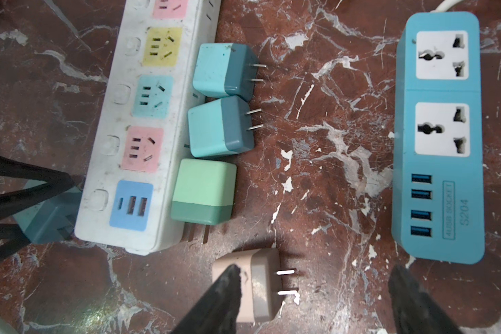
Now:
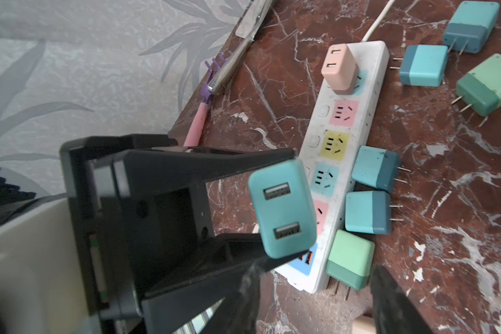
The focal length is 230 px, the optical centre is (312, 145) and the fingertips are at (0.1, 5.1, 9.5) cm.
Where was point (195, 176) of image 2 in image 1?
out of view
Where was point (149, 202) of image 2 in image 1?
out of view
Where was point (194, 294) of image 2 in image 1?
out of view
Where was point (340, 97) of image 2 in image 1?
out of view
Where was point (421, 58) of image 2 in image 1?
out of view
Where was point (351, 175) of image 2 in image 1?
[193, 85]
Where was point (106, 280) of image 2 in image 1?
out of view
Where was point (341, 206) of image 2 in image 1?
[182, 127]
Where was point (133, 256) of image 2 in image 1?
out of view
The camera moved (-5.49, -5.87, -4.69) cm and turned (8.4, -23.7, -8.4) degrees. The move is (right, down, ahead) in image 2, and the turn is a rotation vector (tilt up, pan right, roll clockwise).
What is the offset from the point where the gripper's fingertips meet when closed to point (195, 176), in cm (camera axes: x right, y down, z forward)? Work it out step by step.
Same point in image 1: out of view, so can't triangulate
Depth ≈ 11.4 cm
Right of the camera = (x - centre x) * depth / focal length = (195 - 312) * 11.4 / 230 = -5.8 cm
Down from the camera = (y - centre y) * depth / focal length = (176 - 145) * 11.4 / 230 = 1.5 cm
From the fingertips = (right, down, depth) - fingertips = (-5.8, 1.5, 11.4) - (0.1, 5.1, 9.5) = (-5.9, -3.6, 1.9) cm
Would closing now pinch that exact spot? no
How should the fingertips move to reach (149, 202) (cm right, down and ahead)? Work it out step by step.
Same point in image 1: out of view, so can't triangulate
Depth ≈ 11.7 cm
Right of the camera ≈ -8.3 cm
Down from the camera ≈ 2.7 cm
From the fingertips = (right, down, depth) - fingertips = (-8.3, 2.7, 11.7) - (0.1, 5.1, 9.5) = (-8.4, -2.4, 2.2) cm
Would closing now pinch that exact spot? no
